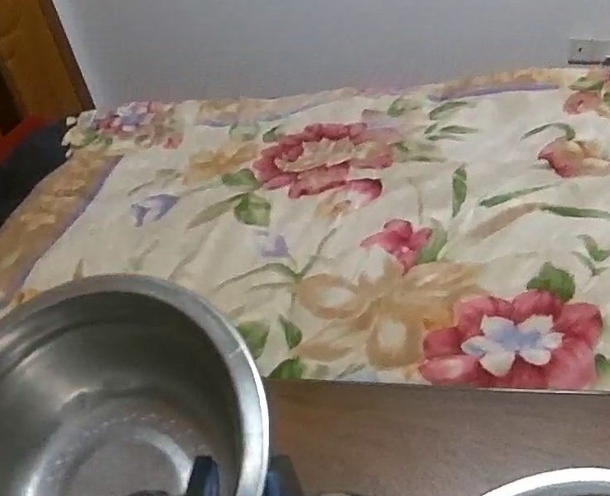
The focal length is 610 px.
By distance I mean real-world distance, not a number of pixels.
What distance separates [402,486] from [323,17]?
191.6 cm

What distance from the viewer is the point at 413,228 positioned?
2.800ft

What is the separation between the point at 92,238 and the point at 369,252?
481mm

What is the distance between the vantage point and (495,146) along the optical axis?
3.259 ft

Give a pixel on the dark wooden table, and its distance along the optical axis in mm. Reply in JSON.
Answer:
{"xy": [486, 438], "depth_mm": 248}

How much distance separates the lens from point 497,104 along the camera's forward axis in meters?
1.109

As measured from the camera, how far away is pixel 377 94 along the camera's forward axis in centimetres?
129.4

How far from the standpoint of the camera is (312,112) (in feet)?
4.161

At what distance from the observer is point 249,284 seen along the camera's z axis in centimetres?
81.7

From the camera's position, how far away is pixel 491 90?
45.54 inches

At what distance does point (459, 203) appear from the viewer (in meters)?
0.882

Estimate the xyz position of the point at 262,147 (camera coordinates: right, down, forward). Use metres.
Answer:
(-0.080, -0.195, 1.173)

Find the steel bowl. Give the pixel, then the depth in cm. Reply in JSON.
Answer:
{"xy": [91, 405], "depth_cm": 18.8}

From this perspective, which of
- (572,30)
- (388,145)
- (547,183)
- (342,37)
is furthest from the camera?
(342,37)

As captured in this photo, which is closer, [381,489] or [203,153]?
[381,489]

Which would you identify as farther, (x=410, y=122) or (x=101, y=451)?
(x=410, y=122)

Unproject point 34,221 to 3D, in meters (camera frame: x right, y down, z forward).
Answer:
(-0.504, -0.059, 1.065)

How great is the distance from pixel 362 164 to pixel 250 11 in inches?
47.88

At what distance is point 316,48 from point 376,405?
1901 mm
